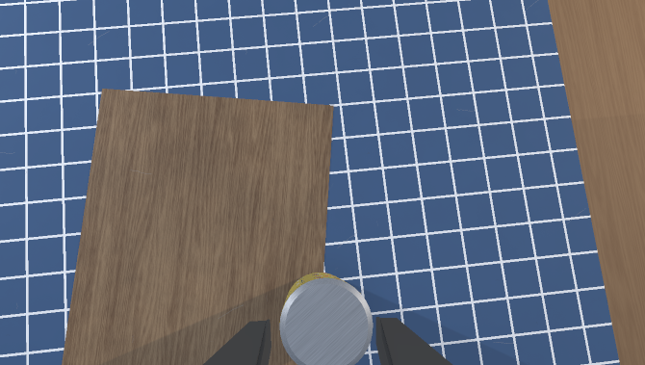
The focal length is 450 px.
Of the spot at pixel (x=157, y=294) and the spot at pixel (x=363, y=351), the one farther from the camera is the spot at pixel (x=157, y=294).
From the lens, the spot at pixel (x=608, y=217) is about one hundred nineteen centimetres away.
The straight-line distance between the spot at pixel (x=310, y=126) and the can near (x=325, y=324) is twenty-two centimetres.
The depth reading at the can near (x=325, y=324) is thirty-one centimetres.
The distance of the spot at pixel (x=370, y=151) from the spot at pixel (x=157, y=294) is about twenty-five centimetres.
